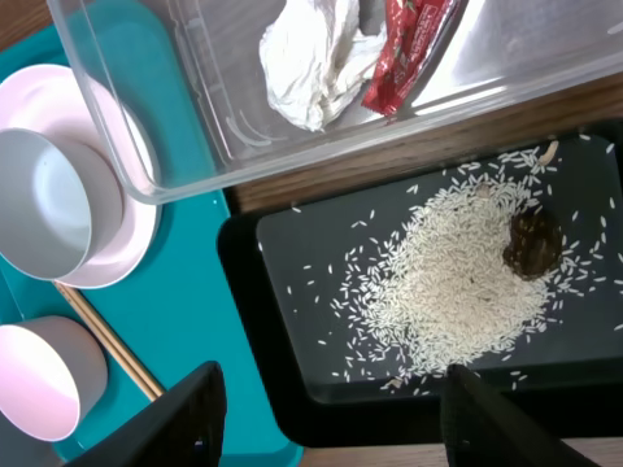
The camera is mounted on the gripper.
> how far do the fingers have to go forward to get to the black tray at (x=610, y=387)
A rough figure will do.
14 cm from the fingertips.
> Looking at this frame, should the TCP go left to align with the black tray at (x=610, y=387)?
no
